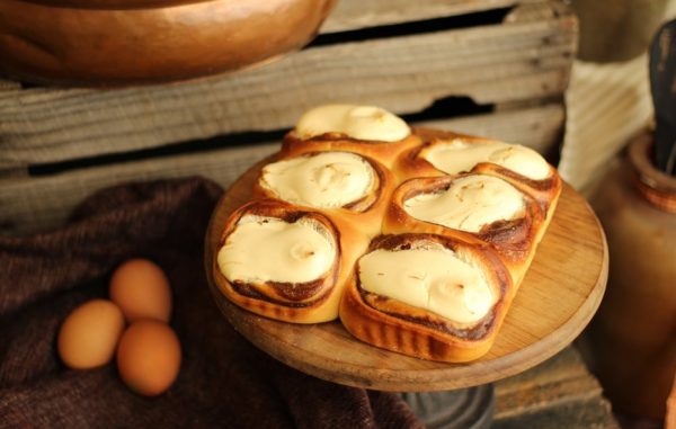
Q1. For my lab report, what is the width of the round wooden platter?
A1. About 22 cm

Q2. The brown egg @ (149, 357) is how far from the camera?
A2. About 76 cm

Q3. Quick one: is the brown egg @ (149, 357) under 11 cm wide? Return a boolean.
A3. True

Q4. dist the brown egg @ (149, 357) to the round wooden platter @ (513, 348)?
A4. About 29 cm

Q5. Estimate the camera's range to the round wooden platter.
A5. About 60 cm

